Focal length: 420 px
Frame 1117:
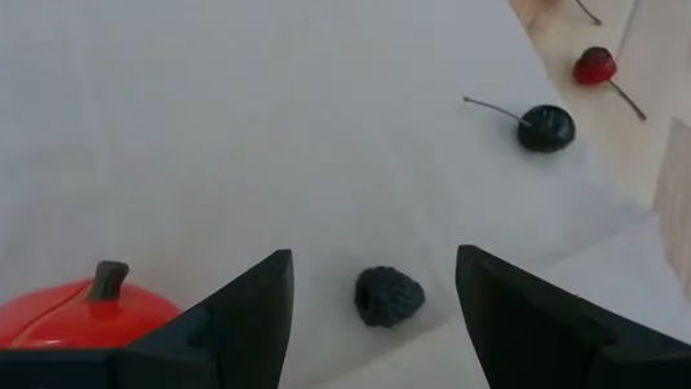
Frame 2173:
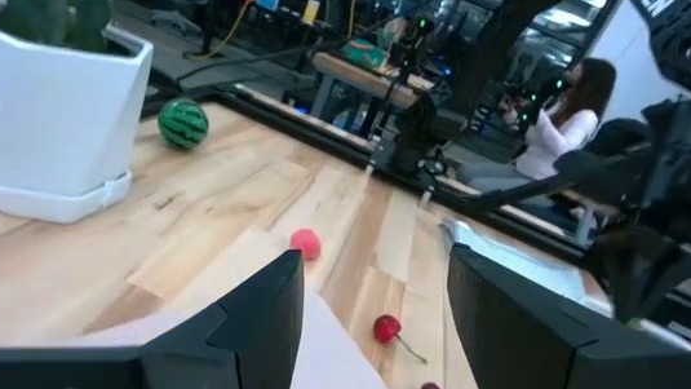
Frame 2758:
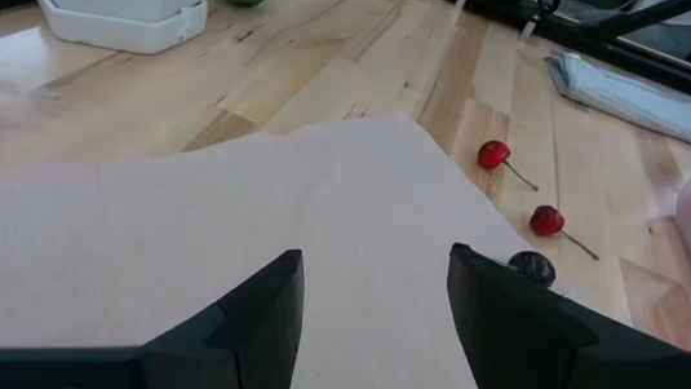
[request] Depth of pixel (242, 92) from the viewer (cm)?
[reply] 31.9 centimetres
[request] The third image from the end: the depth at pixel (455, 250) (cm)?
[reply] 18.8 centimetres
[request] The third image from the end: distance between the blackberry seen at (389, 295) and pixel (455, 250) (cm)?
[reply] 4.3 centimetres
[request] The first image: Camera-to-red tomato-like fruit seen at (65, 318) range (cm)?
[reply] 11.2 centimetres
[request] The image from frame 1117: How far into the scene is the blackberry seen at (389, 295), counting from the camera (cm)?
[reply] 16.3 centimetres
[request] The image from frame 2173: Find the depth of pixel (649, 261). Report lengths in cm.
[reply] 33.8 centimetres
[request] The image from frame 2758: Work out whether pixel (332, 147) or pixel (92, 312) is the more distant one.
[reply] pixel (332, 147)
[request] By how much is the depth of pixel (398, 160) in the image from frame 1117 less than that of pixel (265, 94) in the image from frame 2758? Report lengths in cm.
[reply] 12.8 centimetres
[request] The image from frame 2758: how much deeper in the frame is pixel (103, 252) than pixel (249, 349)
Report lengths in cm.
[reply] 13.1 centimetres
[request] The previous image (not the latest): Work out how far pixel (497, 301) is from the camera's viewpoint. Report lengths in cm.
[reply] 7.9 centimetres
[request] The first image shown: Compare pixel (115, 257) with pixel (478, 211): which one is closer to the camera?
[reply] pixel (115, 257)
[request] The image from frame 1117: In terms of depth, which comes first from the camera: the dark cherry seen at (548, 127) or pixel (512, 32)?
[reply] the dark cherry seen at (548, 127)
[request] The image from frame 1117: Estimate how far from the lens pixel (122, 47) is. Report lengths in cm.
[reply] 18.9 centimetres
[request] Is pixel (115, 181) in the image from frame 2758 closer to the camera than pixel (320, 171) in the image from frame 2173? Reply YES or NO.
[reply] YES
